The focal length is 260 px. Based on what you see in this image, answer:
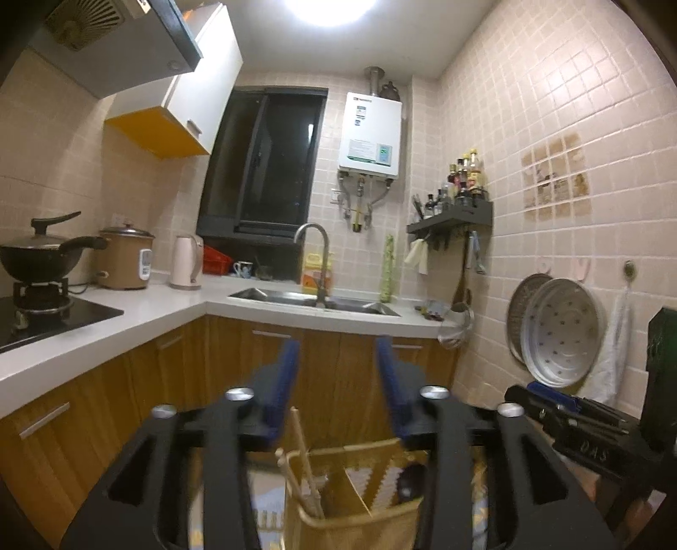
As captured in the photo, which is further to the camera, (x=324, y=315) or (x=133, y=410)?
(x=324, y=315)

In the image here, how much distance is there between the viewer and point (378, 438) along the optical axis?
987 mm

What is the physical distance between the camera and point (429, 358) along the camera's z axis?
968mm

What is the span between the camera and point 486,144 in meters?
0.857

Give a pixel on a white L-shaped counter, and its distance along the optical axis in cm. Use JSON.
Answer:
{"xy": [161, 309], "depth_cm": 62.9}

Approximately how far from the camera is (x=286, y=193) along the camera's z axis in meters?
1.504

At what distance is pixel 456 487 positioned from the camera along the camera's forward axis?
0.041m

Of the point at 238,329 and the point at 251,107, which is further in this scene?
the point at 251,107

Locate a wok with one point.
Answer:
(38, 254)

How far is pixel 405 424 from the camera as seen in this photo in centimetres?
6.8

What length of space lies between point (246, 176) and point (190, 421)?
1647 mm

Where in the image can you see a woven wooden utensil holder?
(360, 529)

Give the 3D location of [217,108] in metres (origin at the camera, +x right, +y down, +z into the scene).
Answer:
(-0.637, -0.912, 1.048)

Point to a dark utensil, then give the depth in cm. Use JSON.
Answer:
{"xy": [408, 482], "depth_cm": 19.3}

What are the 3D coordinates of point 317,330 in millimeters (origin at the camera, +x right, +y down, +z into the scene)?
(-72, 177, 923)

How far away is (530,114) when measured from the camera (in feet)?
1.839

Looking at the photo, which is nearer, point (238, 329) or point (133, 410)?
point (133, 410)

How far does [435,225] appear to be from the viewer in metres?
1.001

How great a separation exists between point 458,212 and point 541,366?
0.590m

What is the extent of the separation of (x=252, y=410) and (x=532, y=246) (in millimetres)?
851

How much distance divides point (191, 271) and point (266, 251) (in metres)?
0.558
